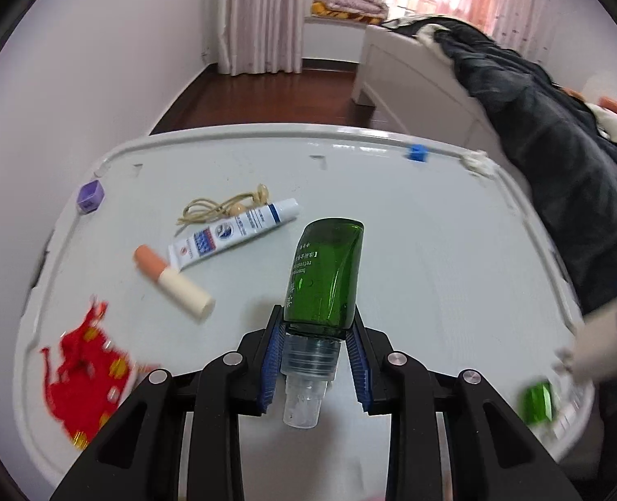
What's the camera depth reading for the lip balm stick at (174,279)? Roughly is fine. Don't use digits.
one hundred sixty-five millimetres
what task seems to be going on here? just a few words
picking up or moving a small bottle
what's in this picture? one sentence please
a black gripper holds a small green bottle with a clear cap over a white table scattered with small items like a white tube, a red cloth-like thing and little cubes, in a room with curtains and a dark wood floor.
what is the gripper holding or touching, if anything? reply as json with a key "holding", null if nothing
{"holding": "green bottle with a clear cap"}
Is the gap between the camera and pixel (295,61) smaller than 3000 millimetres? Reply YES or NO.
YES
